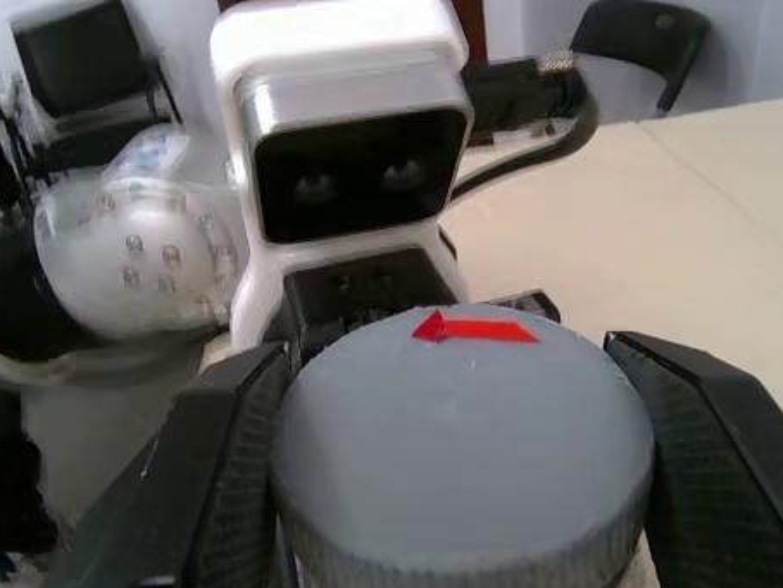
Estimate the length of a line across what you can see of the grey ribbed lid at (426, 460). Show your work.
Real size: about 4.5 cm
Endpoints: (276, 439), (645, 492)
Apparent size = sqrt((645 - 276)^2 + (492 - 439)^2) = 373 px
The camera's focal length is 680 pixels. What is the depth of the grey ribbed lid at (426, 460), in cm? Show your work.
Distance = focal length * real size / apparent size = 680 * 4.5 / 373 = 8.2 cm
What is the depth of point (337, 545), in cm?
7.3
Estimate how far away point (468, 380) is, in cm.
9.0
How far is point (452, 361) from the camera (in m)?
0.092
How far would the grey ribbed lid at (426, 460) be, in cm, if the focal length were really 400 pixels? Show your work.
Distance = focal length * real size / apparent size = 400 * 4.5 / 373 = 4.8 cm
